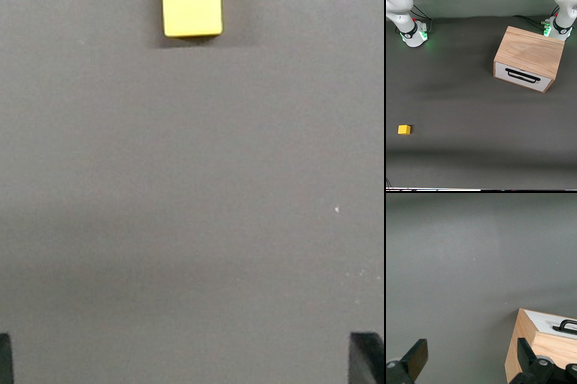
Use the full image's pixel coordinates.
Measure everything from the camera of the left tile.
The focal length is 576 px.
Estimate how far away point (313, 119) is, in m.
0.566
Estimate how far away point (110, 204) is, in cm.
58.6
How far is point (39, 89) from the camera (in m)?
0.568
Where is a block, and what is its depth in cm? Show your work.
Position in the image: (192, 6)
Edge pixels: (160, 7), (223, 7)
Size in the image = 223 - 160 = 63 px
True size: about 5.4 cm
Depth = focal length * true size / size in the image = 576 * 5.4 / 63 = 49.4 cm
